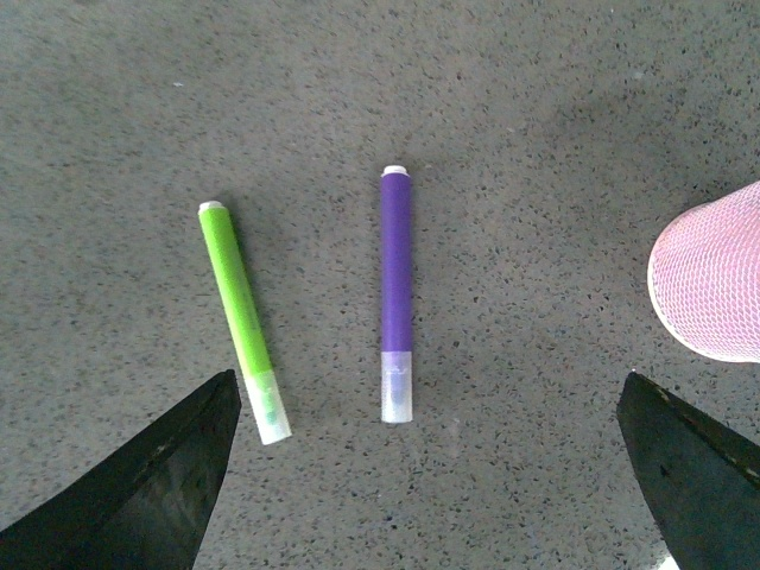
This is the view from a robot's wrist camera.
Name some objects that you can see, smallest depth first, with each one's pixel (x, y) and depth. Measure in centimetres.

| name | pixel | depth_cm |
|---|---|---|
| pink mesh cup | [703, 278] | 19.8 |
| purple marker | [396, 182] | 24.9 |
| green marker | [238, 302] | 25.0 |

